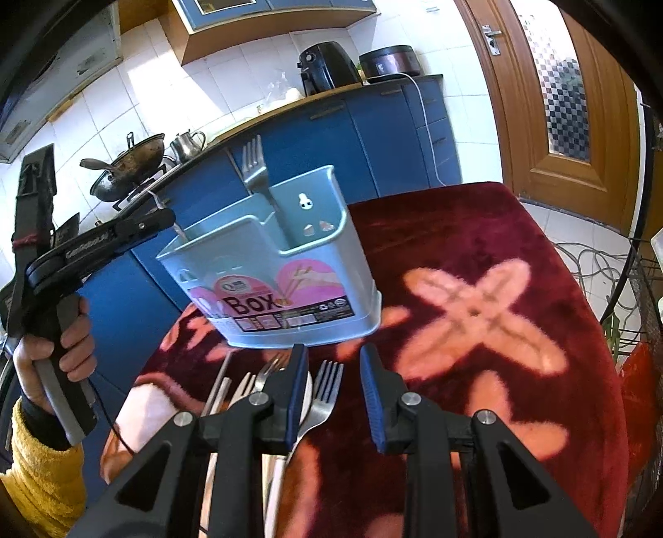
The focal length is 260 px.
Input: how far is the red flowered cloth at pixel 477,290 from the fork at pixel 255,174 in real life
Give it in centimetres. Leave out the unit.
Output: 22.9
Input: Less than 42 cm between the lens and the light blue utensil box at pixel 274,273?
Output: yes
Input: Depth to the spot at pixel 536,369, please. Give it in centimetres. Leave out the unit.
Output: 13.0
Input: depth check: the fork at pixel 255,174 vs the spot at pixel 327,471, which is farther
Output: fork at pixel 255,174
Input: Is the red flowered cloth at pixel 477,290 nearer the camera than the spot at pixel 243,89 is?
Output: yes
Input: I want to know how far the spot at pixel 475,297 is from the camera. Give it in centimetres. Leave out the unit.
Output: 20.6
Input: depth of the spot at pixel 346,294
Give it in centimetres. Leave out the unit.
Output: 20.3
